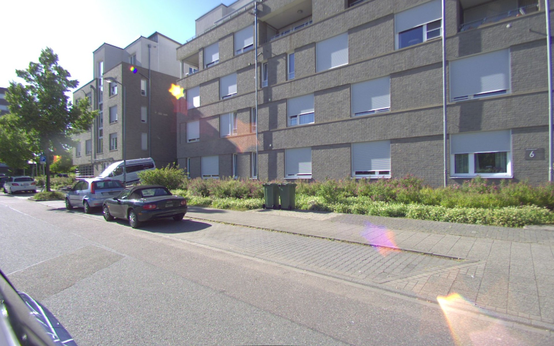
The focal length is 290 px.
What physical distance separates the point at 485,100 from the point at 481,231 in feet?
23.5

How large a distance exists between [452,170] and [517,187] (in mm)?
3509

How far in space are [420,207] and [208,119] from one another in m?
18.0

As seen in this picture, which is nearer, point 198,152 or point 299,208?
point 299,208

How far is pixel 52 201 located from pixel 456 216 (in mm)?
21392

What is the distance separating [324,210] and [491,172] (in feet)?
22.8

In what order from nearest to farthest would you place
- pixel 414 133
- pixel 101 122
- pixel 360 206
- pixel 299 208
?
1. pixel 360 206
2. pixel 299 208
3. pixel 414 133
4. pixel 101 122

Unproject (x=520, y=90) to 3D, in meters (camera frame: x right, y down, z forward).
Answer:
(9.32, -2.98, 10.80)

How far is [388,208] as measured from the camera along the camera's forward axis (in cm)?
968

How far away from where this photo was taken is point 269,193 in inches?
460

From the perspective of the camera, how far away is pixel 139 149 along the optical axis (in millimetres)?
30663

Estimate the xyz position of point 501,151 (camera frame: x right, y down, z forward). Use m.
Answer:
(9.11, -0.79, 11.47)

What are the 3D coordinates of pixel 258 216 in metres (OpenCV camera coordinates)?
(-0.51, 1.51, 10.12)

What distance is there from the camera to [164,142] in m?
32.7

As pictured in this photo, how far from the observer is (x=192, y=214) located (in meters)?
10.6

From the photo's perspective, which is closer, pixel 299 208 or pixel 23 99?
pixel 299 208

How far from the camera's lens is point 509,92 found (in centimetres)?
1116

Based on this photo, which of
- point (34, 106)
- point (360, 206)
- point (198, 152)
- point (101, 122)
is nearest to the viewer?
point (360, 206)

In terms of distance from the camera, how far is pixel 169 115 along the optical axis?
110 ft

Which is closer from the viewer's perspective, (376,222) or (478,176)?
(376,222)

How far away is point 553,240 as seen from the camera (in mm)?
5855

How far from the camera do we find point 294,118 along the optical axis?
17.8 metres

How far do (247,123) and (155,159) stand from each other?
53.7 ft
